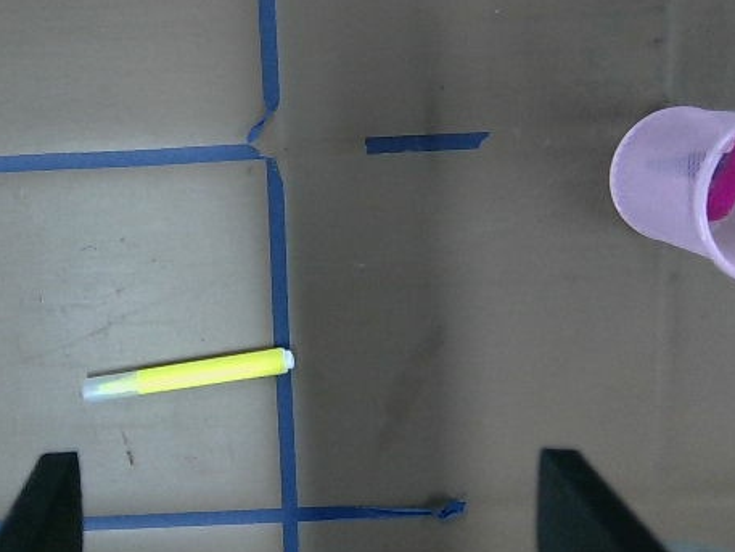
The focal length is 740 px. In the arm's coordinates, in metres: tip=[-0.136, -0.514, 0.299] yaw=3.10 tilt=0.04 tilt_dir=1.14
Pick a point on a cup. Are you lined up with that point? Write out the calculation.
Cup: at (677, 187)
Going straight down, the gripper lands at: (281, 215)
Offset right in the image ≈ 0.198 m
Offset up in the image ≈ 0.026 m
Image right, in the arm's axes = (cos(yaw), sin(yaw)) = (cos(3.10), sin(3.10)) = (-0.999, 0.042)
Image up, in the arm's axes = (-sin(yaw), cos(yaw)) = (-0.042, -0.999)
Move = offset right × image right + offset up × image up = 0.198 × (-0.999, 0.042) + 0.026 × (-0.042, -0.999) = (-0.199, -0.018) m
Goal = tip + move = (-0.136, -0.514) + (-0.199, -0.018) = (-0.335, -0.532) m
Distance to move = √((-0.199)² + (-0.018)²) = 0.200 m
Lined up (within 0.02 m)? 0.200 ≥ 0.02, so no
